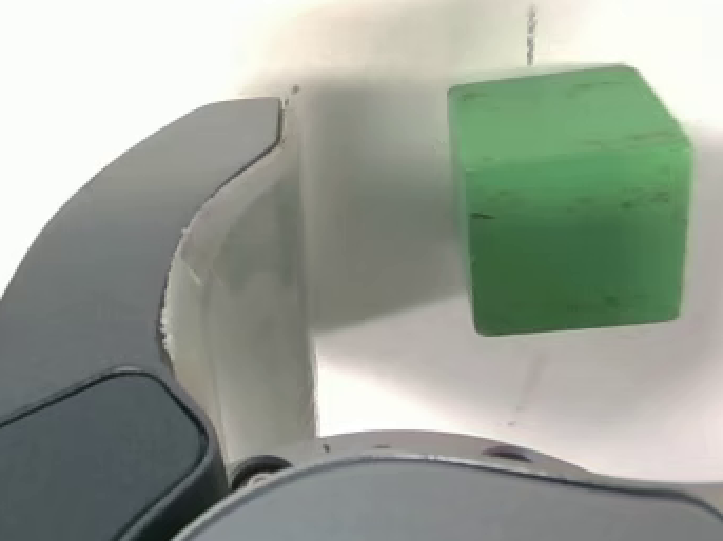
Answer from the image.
width (the green cube @ [570, 196]):
1.6 in
lens-to-green cube @ [570, 196] distance:
5.8 in
